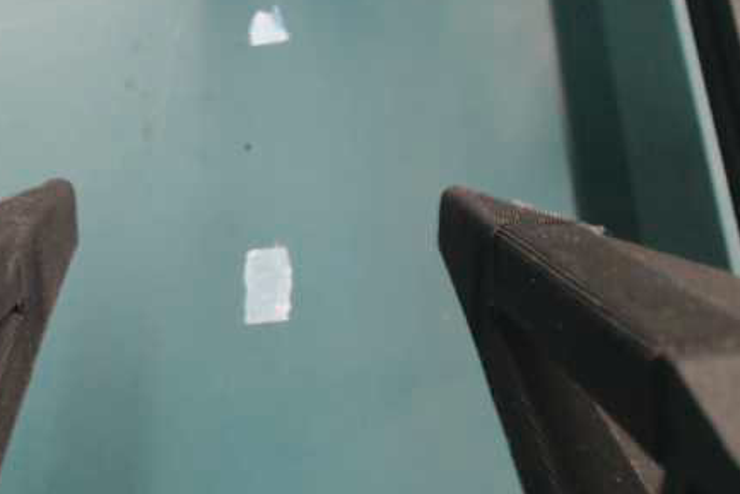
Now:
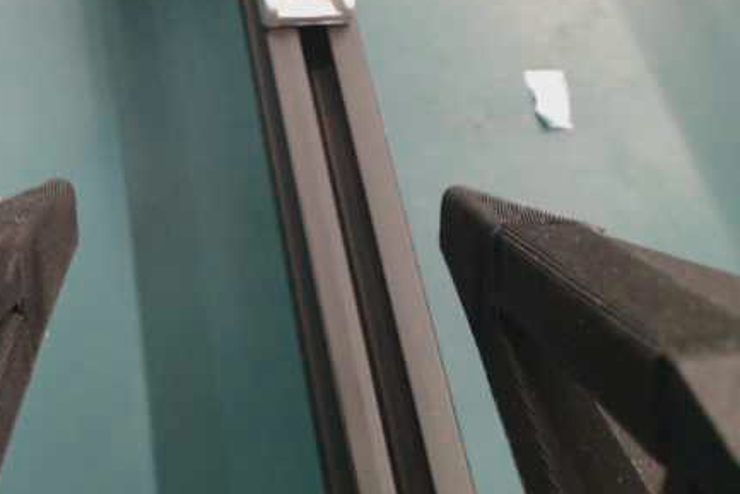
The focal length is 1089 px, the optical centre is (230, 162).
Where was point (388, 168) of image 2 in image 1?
out of view
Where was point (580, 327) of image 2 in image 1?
on the gripper
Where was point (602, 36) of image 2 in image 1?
out of view
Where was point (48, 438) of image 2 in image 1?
hidden
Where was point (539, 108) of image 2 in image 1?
out of view
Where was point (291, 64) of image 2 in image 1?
out of view
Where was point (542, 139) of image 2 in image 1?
out of view
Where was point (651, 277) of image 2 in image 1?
on the gripper
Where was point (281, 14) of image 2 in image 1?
out of view
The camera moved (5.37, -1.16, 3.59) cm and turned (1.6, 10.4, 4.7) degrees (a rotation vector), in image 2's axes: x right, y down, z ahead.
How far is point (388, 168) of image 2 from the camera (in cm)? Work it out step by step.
In image 1: out of view, so can't triangulate
Depth ≈ 20.7 cm
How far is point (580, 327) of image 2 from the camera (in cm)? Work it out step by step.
In image 1: it moves with the camera, so can't triangulate
Depth ≈ 11.6 cm
